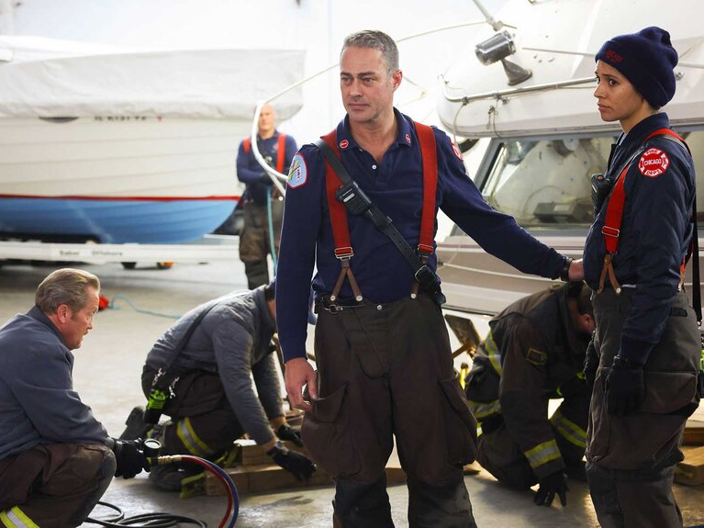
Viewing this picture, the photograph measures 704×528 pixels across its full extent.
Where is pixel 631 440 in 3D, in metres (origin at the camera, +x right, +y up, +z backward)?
(0.81, -0.51, -2.80)

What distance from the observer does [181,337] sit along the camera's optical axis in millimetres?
4284

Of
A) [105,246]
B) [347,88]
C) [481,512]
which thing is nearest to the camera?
[347,88]

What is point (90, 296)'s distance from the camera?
3.35m

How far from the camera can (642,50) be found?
2.78 meters

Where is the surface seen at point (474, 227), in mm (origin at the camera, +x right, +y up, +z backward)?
(388, 117, -3052)

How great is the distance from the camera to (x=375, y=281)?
2767 mm

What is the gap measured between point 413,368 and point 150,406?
6.25ft

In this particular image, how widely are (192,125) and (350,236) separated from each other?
7.10 meters

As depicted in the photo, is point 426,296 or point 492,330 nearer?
point 426,296

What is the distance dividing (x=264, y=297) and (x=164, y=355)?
0.52 metres

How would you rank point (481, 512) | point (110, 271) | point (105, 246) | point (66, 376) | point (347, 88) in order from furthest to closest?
point (110, 271) → point (105, 246) → point (481, 512) → point (66, 376) → point (347, 88)

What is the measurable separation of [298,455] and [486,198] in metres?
1.71

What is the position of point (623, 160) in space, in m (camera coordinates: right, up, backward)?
(0.81, 0.31, -2.88)

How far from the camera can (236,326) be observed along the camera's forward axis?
4154 mm

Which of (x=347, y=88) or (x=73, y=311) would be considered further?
(x=73, y=311)

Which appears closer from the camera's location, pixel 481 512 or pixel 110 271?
pixel 481 512

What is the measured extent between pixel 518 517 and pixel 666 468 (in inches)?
43.0

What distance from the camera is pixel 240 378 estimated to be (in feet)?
13.3

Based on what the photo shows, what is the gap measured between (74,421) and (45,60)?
264 inches

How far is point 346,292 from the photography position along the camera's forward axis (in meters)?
2.79

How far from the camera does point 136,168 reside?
981 cm

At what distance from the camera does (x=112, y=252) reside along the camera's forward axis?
9.43 m
